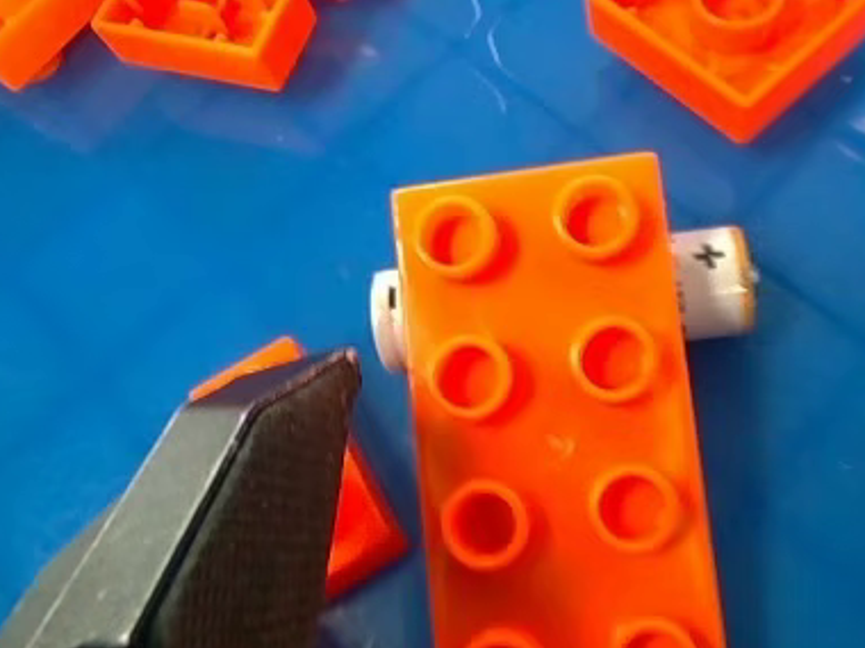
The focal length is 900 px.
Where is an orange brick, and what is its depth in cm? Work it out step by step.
Pixel: (556, 439)
Opposite edges: (418, 471), (696, 437)
Apparent span = √((696 − 418)² + (471 − 437)²) = 280 px
Actual span ≈ 3.0 cm
Depth = focal length × actual span ÷ apparent span = 900 × 3.0 ÷ 280 = 9.6 cm
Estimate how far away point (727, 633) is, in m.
0.104
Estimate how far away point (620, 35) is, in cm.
12.6
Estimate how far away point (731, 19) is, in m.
0.125
